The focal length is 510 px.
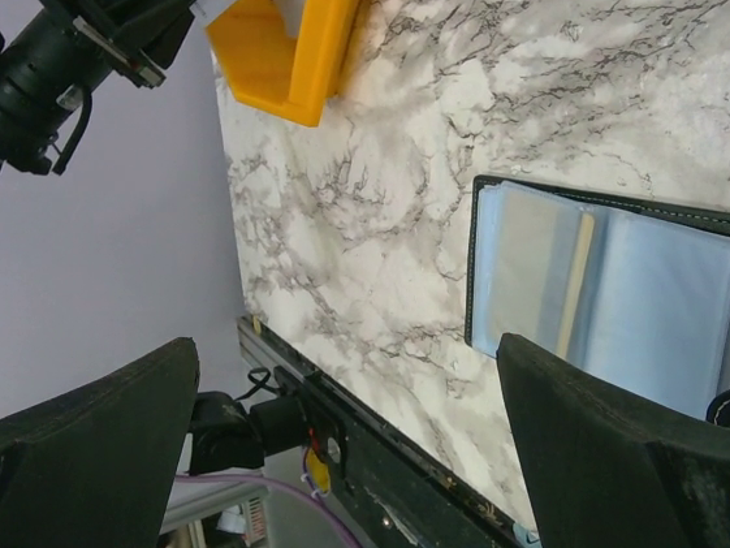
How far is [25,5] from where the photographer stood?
2.122 ft

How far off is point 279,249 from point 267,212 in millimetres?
51

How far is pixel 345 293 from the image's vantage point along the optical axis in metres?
0.474

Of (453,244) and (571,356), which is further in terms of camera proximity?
(453,244)

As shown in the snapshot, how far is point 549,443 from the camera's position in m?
0.106

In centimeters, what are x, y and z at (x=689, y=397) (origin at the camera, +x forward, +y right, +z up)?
(18.9, 12.2, -4.6)

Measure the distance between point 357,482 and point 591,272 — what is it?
386mm

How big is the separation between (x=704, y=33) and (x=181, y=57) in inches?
28.56

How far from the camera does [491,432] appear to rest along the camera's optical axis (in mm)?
323

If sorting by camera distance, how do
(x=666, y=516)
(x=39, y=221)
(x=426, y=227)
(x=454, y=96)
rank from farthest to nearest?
(x=39, y=221) > (x=426, y=227) > (x=454, y=96) > (x=666, y=516)

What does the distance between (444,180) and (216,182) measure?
568mm

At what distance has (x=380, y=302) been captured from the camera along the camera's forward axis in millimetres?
419

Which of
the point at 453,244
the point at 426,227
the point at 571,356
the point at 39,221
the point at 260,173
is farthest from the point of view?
the point at 39,221

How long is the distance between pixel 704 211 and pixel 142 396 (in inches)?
7.71

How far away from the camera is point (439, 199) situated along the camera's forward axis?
1.072 feet

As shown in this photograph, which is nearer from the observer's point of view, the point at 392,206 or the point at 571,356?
the point at 571,356

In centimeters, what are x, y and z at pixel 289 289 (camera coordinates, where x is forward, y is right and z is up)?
(61.0, -9.0, -1.9)

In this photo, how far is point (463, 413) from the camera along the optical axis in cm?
34.5

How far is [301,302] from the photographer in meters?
0.582

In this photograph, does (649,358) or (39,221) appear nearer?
(649,358)

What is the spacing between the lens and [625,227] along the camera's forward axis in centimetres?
20.8

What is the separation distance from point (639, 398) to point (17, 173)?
0.793 meters

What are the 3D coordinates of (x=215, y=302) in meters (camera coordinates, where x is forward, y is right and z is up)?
(0.844, -0.247, -0.047)
